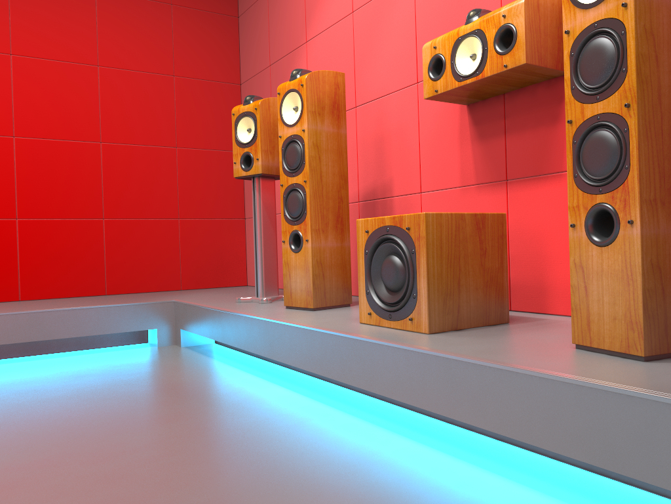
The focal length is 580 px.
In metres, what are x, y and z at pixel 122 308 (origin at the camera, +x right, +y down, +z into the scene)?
(-1.14, 0.30, 3.10)

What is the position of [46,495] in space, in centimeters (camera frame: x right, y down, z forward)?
(-62, 52, 125)

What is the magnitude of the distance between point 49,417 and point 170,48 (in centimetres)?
294

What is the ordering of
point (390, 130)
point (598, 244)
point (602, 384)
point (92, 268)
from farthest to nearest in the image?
1. point (92, 268)
2. point (390, 130)
3. point (598, 244)
4. point (602, 384)

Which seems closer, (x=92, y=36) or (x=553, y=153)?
(x=553, y=153)

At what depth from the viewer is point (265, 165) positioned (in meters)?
2.90

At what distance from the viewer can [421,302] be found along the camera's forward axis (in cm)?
173

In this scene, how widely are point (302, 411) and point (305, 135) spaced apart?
45.9 inches

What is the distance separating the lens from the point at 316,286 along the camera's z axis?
2.46m

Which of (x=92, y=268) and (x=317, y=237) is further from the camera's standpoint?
(x=92, y=268)

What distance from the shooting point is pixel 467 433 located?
1.58 m

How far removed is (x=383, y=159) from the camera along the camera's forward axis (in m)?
2.88

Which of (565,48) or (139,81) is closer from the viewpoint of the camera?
(565,48)

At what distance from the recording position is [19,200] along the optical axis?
3.55 m

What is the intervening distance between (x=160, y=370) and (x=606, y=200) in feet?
6.45

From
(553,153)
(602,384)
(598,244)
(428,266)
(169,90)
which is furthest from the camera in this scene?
(169,90)

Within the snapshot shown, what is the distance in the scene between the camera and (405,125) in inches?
107

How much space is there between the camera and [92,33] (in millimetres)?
3782

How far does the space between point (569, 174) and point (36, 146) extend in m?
3.30

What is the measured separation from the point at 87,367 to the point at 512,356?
2073mm

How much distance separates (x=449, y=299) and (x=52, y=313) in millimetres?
2121

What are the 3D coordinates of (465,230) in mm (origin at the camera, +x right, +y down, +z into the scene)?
(402, -66, 1794)

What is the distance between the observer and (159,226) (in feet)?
13.1
